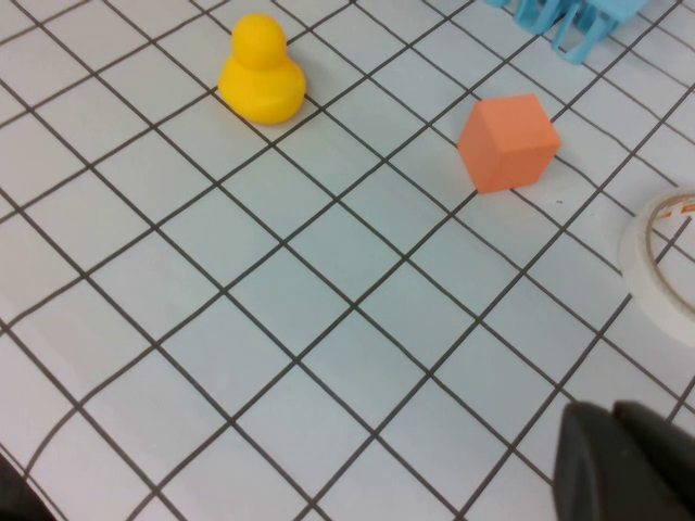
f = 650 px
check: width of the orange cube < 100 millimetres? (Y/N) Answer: Y
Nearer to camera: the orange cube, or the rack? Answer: the orange cube
